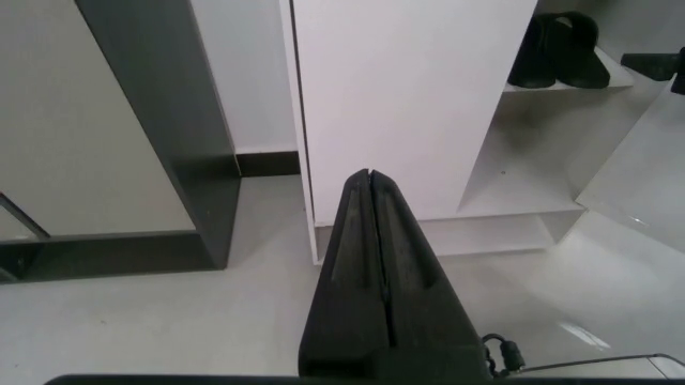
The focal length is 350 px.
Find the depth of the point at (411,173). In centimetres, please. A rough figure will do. 53 cm from the camera.
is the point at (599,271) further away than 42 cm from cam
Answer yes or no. yes
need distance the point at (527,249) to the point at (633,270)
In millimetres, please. ~205 mm
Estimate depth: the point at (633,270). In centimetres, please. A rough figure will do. It's 70 cm away.
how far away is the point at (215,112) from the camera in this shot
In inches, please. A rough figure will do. Its depth is about 27 in.
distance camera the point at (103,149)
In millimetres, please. I'd say 456 mm.
